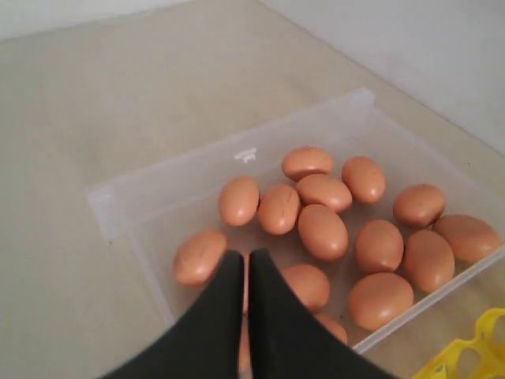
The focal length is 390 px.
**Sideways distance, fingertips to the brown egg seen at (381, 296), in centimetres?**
right: 11

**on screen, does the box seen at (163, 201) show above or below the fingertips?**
Above.

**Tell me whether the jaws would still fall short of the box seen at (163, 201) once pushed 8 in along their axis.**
Yes.

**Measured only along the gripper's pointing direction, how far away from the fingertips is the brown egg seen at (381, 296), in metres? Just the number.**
0.16

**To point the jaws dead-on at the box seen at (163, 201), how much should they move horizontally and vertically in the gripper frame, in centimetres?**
left: 9 / down: 10

